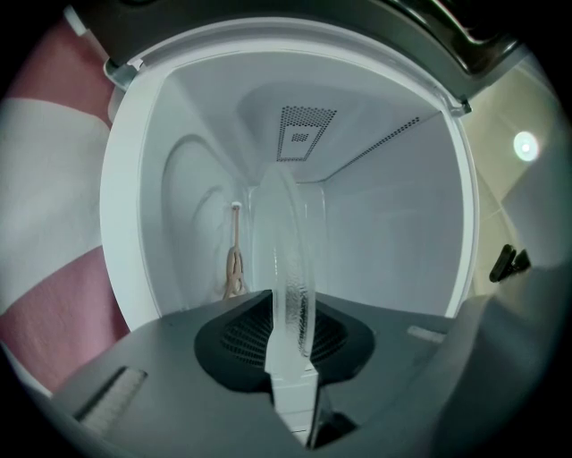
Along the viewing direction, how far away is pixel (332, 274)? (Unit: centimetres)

29.5 centimetres

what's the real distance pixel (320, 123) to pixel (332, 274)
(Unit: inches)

11.4 inches

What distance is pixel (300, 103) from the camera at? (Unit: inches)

3.8 inches

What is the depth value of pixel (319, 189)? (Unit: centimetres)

29.8 centimetres

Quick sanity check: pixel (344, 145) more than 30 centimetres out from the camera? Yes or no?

No

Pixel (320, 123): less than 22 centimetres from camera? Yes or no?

Yes

